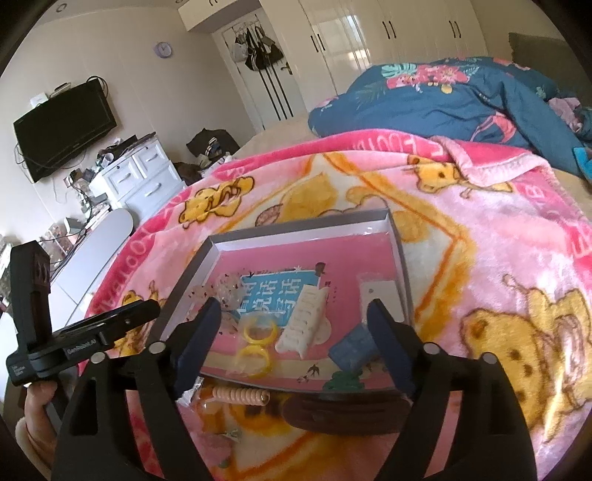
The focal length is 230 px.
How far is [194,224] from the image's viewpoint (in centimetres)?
51.0

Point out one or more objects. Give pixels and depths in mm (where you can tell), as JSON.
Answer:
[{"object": "white card", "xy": [377, 292], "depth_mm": 221}, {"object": "white ridged hair clip", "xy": [306, 318], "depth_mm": 202}, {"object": "peach coiled hair tie", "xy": [241, 396]}, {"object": "pink book cover", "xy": [273, 292], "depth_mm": 285}]

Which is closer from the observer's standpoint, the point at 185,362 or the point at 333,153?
the point at 185,362

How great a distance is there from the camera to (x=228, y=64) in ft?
8.04

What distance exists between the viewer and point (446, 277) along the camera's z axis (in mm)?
217

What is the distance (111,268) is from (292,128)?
106.4 cm

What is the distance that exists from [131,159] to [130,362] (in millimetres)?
1545

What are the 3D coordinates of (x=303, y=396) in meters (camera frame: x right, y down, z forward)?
(0.008, 0.134, 0.168)

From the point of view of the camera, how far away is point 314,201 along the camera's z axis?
428 mm

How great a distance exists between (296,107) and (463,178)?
306.5cm

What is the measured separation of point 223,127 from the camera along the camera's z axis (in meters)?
2.51

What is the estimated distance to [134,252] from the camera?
18.71 inches

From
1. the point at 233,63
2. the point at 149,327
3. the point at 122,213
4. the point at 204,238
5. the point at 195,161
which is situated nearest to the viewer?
the point at 149,327

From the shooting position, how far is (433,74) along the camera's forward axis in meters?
0.35

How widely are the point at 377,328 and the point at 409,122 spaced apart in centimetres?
48.3

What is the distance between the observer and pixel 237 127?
277.8 centimetres

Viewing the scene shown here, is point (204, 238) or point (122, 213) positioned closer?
point (204, 238)

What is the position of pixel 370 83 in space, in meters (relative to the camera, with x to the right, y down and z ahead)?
(0.218, -0.456, 0.501)
